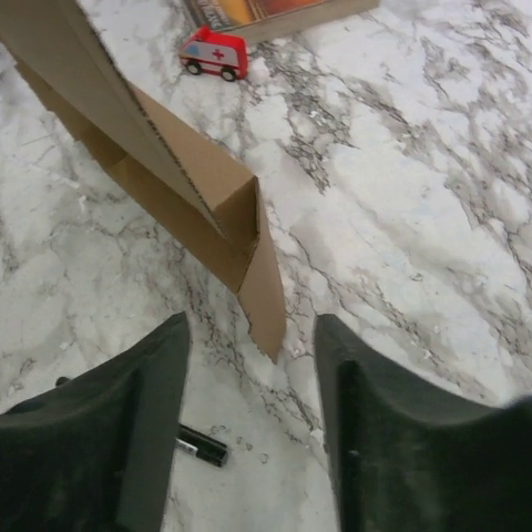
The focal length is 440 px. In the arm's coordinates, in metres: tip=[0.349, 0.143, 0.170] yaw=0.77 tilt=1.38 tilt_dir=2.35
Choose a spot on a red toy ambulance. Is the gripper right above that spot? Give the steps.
Red toy ambulance: at (211, 52)
Spot straight below the gripper: (277, 408)
Offset right in the picture ≈ -0.054 m
Offset up in the picture ≈ 0.325 m
Picture right, in the arm's axes = (cos(yaw), sin(yaw)) = (cos(0.77), sin(0.77)) = (0.718, 0.696)
Picture up, in the arm's axes = (-sin(yaw), cos(yaw)) = (-0.696, 0.718)
Move = offset right · picture right + offset up · picture up = -0.054 · (0.718, 0.696) + 0.325 · (-0.696, 0.718) = (-0.265, 0.196) m
Goal = tip + move = (0.349, 0.143) + (-0.265, 0.196) = (0.084, 0.339) m
Length of the move = √((-0.265)² + 0.196²) = 0.330 m
Lined up (within 0.02 m)? 0.330 ≥ 0.02, so no
